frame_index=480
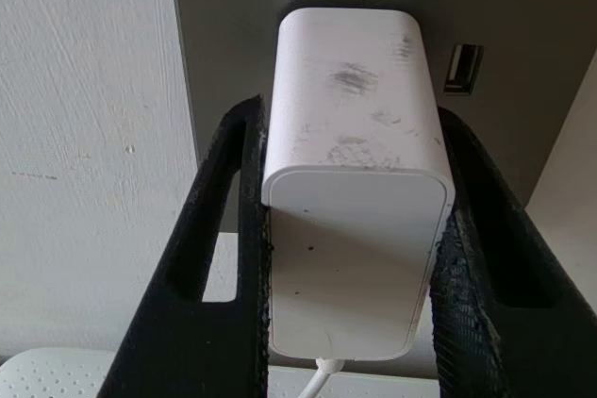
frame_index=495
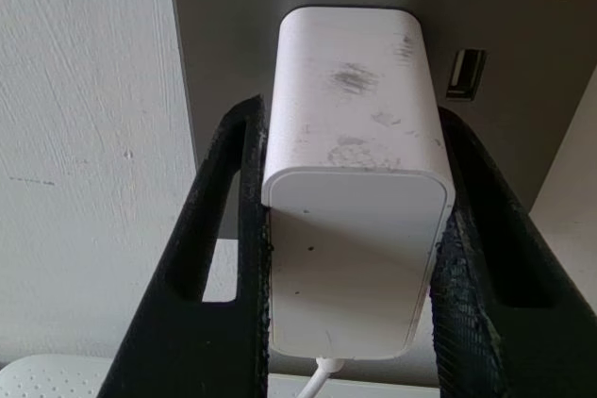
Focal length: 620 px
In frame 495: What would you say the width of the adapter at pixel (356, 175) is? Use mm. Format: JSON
{"result_mm": 30}
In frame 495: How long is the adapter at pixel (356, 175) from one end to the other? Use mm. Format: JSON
{"result_mm": 69}
